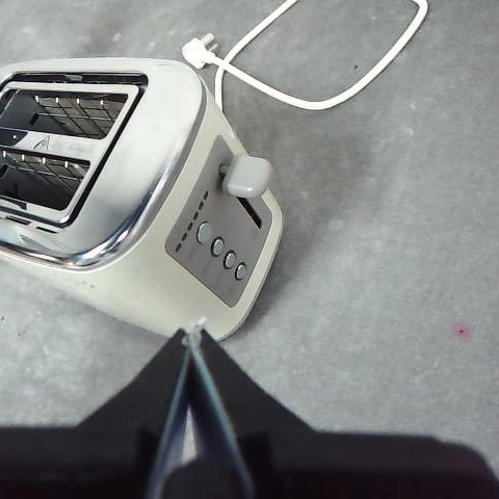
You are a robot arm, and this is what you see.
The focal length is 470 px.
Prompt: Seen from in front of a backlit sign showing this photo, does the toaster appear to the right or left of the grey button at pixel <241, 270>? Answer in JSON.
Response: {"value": "left"}

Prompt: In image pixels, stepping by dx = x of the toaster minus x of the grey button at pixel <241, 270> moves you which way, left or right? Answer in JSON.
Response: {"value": "left"}

